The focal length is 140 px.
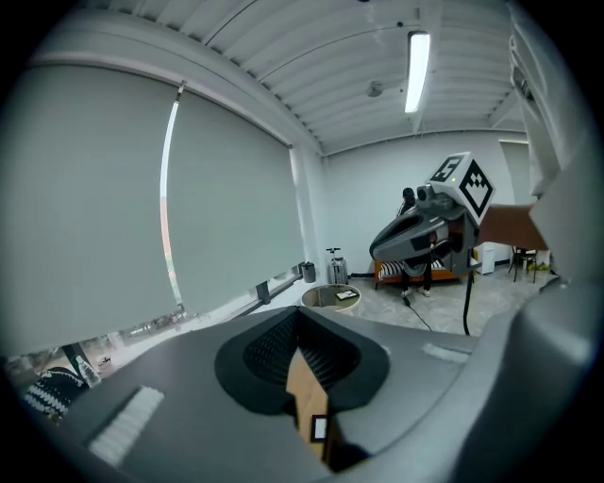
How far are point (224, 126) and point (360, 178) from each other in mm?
2583

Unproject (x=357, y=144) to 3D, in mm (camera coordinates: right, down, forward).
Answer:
(1137, -1975, 2502)

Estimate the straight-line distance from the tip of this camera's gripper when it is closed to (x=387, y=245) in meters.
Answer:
0.126

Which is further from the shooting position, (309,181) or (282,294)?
(309,181)

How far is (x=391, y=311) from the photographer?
61.73 inches

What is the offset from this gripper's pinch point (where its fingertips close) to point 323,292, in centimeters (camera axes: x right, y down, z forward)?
(26.1, 61.4, 161.9)

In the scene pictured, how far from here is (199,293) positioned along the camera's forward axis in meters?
0.861

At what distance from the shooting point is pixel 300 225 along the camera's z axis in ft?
7.362

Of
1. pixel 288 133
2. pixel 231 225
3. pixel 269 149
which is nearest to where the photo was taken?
pixel 231 225

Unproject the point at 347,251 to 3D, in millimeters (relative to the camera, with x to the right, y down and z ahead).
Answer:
(996, 240, 3005)

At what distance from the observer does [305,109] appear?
67.55 inches

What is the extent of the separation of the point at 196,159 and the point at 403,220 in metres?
1.370

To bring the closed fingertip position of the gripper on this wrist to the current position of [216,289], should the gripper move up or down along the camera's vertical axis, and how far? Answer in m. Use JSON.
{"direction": "down", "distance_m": 0.329}

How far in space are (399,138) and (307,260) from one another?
3139 mm

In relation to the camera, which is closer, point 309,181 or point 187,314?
point 187,314

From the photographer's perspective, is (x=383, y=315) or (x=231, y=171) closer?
(x=231, y=171)

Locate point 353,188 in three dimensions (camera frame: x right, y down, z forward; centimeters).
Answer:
(108.6, -110.6, 280.9)

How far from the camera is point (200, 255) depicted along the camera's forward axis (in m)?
0.913

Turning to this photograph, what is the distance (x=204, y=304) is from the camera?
34.42 inches

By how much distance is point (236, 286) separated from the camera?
1.145 meters

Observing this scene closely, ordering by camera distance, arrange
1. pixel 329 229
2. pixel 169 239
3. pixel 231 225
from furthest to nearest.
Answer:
pixel 329 229
pixel 231 225
pixel 169 239

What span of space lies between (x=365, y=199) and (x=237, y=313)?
2904 millimetres

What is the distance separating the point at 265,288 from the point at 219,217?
89.8 centimetres

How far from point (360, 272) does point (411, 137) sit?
3.094m

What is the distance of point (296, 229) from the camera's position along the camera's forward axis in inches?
84.01

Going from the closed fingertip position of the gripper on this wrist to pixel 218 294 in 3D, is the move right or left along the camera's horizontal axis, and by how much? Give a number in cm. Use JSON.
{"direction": "left", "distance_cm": 66.5}

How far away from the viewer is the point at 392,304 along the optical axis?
1725mm
